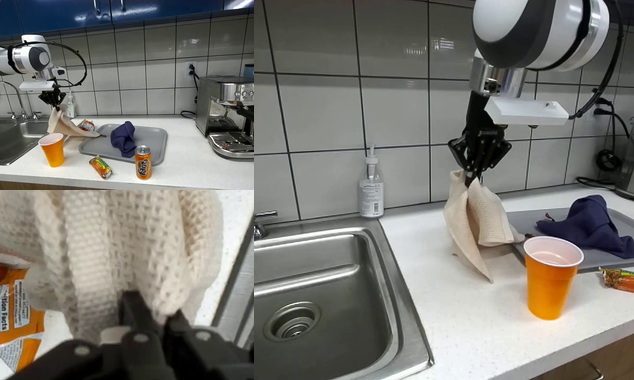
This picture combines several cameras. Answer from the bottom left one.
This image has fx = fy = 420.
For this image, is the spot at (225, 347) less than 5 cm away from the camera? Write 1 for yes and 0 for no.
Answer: 0
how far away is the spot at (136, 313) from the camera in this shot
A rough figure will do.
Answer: About 15 cm.
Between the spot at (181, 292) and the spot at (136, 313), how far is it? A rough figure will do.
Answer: 2 cm
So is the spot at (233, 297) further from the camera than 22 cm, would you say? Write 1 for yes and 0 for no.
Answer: 1
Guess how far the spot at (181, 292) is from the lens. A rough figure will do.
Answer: 16 cm, roughly.
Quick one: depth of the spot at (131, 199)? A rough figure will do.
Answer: The camera is 15 cm from the spot at (131, 199).
